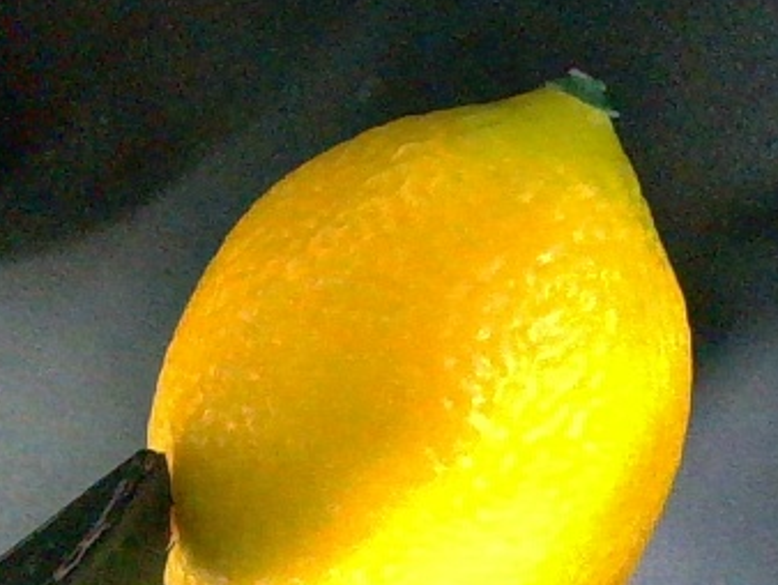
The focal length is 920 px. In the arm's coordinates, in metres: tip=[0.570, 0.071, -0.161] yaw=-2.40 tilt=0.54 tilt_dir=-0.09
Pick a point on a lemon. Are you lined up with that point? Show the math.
Lemon: at (429, 411)
Where the gripper would land: (535, 491)
Error right in the image: about -0.006 m
Error up in the image: about 0.012 m
Image right, in the arm's axes = (cos(yaw), sin(yaw)) = (cos(-2.40), sin(-2.40)) = (-0.737, -0.675)
Image up, in the arm's axes = (-sin(yaw), cos(yaw)) = (0.675, -0.737)
Move = error right * image right + error up * image up = -0.006 * (-0.737, -0.675) + 0.012 * (0.675, -0.737) = (0.013, -0.005) m
Target = tip + move = (0.570, 0.071) + (0.013, -0.005) = (0.583, 0.066) m
Distance to move = sqrt(0.013^2 + (-0.005)^2) = 0.014 m
Lined up (within 0.02 m)? 0.014 < 0.02, so yes
